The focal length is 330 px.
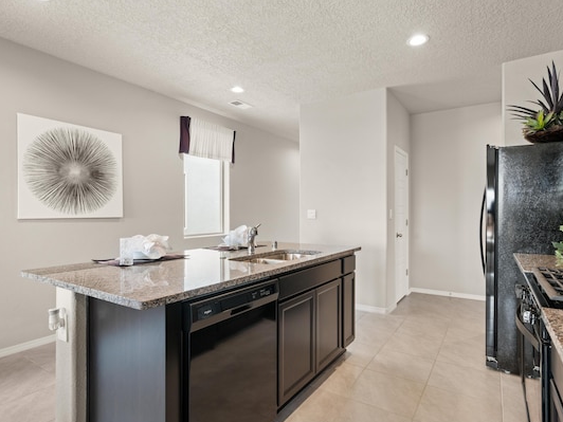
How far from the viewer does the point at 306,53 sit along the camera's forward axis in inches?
123

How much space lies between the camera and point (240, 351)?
159 cm

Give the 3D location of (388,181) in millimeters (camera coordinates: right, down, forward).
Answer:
(1346, -368, 4025)

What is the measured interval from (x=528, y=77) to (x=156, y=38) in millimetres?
3522

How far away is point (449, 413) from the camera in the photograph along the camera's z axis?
1974mm

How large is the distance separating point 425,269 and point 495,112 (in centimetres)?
241

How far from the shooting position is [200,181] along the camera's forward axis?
4.97 m

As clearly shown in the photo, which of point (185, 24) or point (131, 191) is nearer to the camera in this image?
point (185, 24)

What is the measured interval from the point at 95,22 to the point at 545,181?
11.8ft

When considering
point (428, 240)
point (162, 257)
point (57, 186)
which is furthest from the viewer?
point (428, 240)

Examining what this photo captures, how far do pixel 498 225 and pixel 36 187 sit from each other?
13.0ft

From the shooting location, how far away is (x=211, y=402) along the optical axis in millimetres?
1432

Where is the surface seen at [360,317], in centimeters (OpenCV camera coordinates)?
(94, 127, 381)

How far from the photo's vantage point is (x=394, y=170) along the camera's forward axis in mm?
4221

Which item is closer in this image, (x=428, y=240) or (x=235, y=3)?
(x=235, y=3)

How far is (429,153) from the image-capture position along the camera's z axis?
16.0 ft

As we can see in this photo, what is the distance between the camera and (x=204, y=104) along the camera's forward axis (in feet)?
15.4

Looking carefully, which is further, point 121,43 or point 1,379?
point 121,43

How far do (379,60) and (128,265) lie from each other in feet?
9.62

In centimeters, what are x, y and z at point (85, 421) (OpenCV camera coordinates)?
(-94, 101, 159)

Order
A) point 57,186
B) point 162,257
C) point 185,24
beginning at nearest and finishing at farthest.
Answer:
point 162,257 → point 185,24 → point 57,186

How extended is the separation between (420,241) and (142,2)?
4501mm

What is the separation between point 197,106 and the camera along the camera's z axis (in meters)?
4.74
